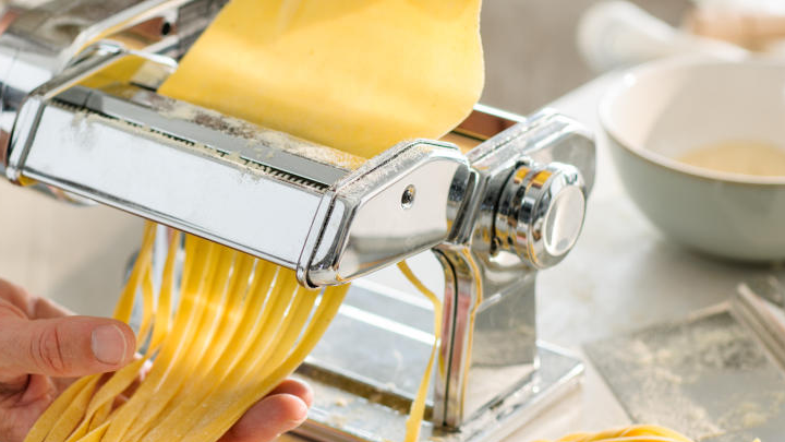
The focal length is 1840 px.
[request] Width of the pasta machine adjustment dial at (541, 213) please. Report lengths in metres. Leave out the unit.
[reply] 0.037
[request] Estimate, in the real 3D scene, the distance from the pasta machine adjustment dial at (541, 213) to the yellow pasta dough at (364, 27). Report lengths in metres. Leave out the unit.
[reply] 0.098
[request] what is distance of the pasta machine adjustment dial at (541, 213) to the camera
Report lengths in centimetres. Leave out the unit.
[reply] 67.0
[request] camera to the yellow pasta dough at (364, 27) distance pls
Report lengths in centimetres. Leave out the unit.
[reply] 69.7
